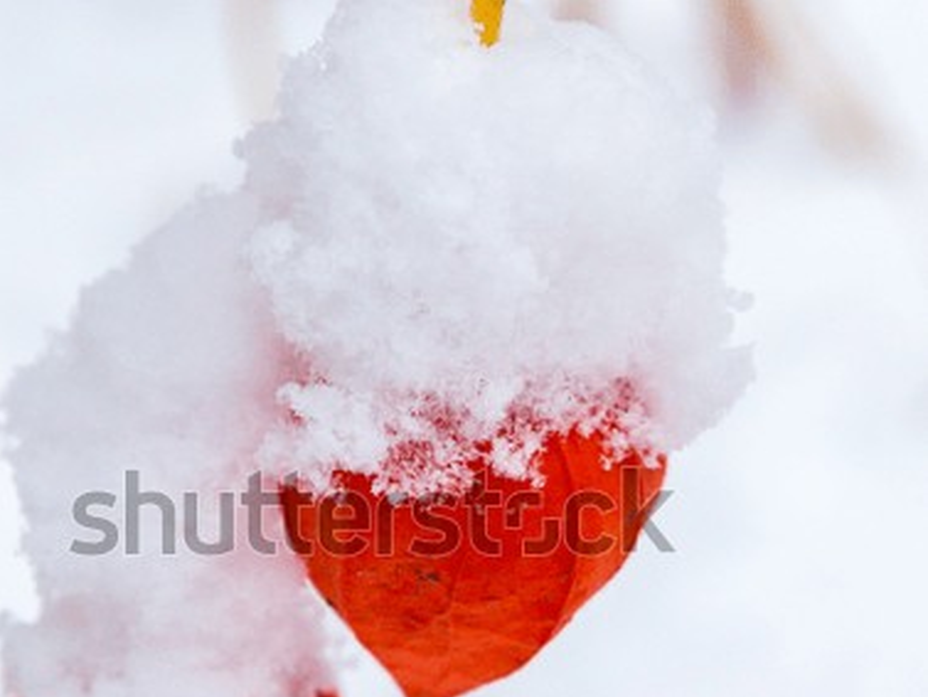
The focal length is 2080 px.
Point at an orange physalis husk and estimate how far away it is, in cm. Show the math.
Position in the image: (471, 562)
Endpoints: (328, 602), (648, 508)
Apparent span = √((648 − 328)² + (602 − 508)²) = 334 px
Actual span ≈ 3.9 cm
Distance = focal length × actual span / apparent span = 2080 × 3.9 / 334 = 24.3 cm
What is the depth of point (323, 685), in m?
0.293
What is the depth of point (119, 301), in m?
0.267
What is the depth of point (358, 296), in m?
0.228
